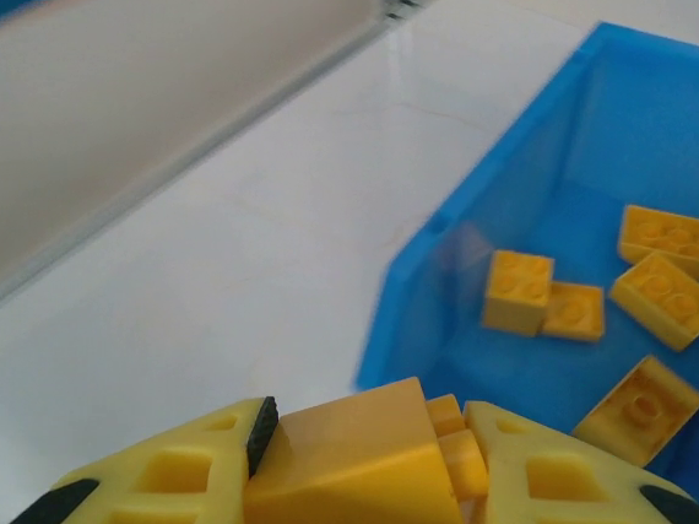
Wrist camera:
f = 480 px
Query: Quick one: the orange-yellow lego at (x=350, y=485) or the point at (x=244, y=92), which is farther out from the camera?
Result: the point at (x=244, y=92)
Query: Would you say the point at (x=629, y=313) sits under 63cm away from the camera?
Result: yes
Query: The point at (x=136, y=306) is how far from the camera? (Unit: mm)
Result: approximately 341mm
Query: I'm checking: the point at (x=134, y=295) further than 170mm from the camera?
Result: yes
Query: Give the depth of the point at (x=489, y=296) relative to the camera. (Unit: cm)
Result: approximately 26.4cm
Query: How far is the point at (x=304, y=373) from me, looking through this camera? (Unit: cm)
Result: approximately 29.5cm
